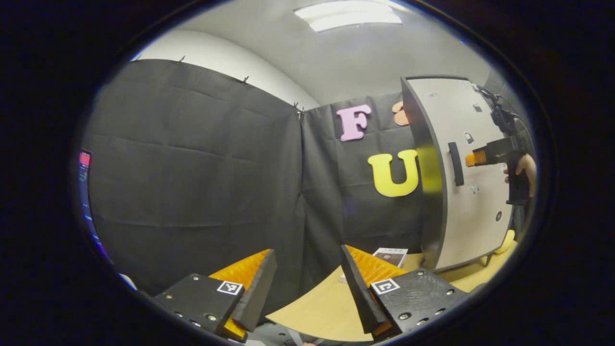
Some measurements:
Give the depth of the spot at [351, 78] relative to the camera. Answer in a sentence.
I'd say 80.8 inches.
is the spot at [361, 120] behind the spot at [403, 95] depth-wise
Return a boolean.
true
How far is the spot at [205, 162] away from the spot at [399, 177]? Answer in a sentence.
It comes to 45.3 inches.
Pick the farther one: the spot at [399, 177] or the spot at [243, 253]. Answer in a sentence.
The spot at [399, 177] is more distant.
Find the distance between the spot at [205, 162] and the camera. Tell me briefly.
Looks like 24.8 inches.
